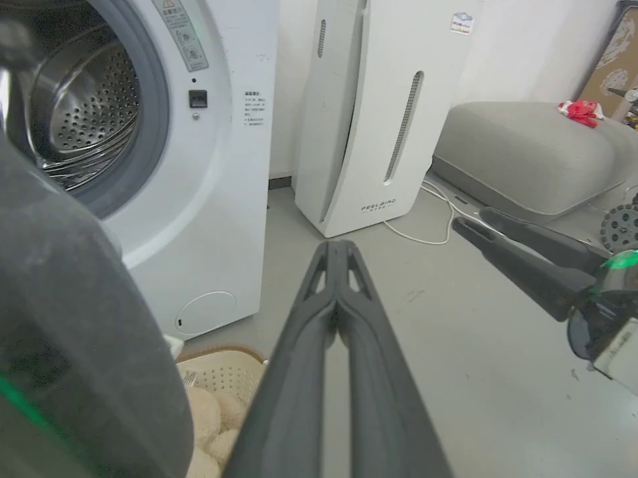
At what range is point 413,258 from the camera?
98.9 cm

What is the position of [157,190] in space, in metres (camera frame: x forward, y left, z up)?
(0.462, 0.223, 0.068)

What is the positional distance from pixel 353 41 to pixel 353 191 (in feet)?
1.20

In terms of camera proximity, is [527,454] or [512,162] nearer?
[527,454]

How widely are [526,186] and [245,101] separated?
3.997 ft

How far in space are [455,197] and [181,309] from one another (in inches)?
45.83

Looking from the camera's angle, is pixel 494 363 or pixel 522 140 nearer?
pixel 494 363

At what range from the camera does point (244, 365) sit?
525mm

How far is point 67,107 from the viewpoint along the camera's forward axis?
654mm

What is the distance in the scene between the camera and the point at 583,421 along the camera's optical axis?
645 millimetres

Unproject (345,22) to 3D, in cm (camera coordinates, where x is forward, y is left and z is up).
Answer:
(69.4, -5.7, 48.0)

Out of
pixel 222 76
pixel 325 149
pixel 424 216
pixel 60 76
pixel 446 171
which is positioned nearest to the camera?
pixel 222 76

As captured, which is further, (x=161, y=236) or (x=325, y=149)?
(x=325, y=149)

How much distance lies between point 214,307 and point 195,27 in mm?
466

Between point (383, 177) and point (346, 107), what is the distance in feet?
0.77

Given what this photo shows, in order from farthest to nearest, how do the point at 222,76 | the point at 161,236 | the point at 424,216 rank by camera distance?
the point at 424,216
the point at 161,236
the point at 222,76

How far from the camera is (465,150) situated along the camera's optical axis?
1364 millimetres

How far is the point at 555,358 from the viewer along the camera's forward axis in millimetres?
765

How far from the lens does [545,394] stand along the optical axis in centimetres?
68.6

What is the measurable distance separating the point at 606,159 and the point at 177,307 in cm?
180.1

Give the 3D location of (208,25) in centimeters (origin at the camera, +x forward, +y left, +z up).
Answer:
(36.7, 12.7, 24.4)

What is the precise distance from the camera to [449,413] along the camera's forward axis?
2.062ft

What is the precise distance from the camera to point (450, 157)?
1418mm
